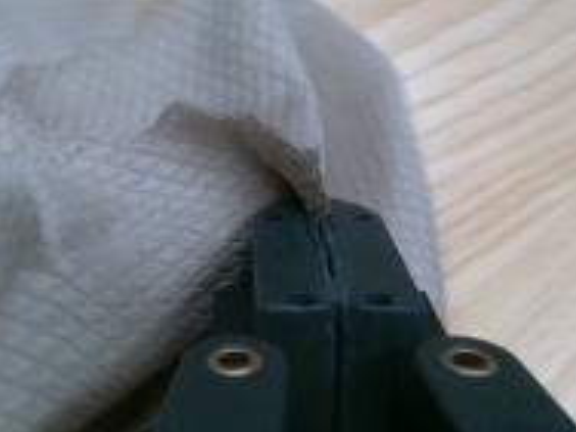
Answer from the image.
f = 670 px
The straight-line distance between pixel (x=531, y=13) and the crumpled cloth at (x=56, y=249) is 15.7 cm.
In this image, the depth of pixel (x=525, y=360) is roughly 14.0 cm.
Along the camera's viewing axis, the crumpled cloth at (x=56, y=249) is 9.3 cm out.
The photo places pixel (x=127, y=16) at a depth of 15.7 cm.
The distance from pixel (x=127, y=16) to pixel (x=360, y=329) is 11.0 cm.
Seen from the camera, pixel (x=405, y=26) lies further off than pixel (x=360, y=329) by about 10.5 cm.
